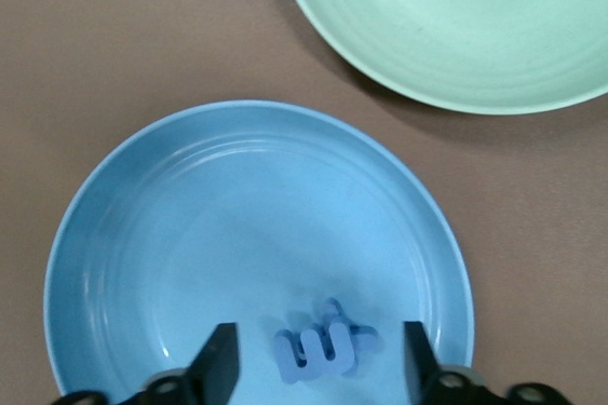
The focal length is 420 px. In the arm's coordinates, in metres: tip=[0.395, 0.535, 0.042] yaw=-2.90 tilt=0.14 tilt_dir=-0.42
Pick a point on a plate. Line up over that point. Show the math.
Plate: at (163, 218)
Going straight down, the gripper lands at: (334, 304)
Error right in the picture: about -0.087 m
Error up in the picture: about 0.043 m
Picture right, in the arm's axes = (cos(yaw), sin(yaw)) = (cos(-2.90), sin(-2.90)) = (-0.971, -0.239)
Picture up, in the arm's axes = (-sin(yaw), cos(yaw)) = (0.239, -0.971)
Move = error right * picture right + error up * picture up = -0.087 * (-0.971, -0.239) + 0.043 * (0.239, -0.971) = (0.095, -0.021) m
Target = tip + move = (0.395, 0.535) + (0.095, -0.021) = (0.490, 0.514) m
Length of the move = sqrt(0.095^2 + (-0.021)^2) = 0.097 m
Lined up before moving (within 0.02 m)? 0.097 >= 0.02, so no
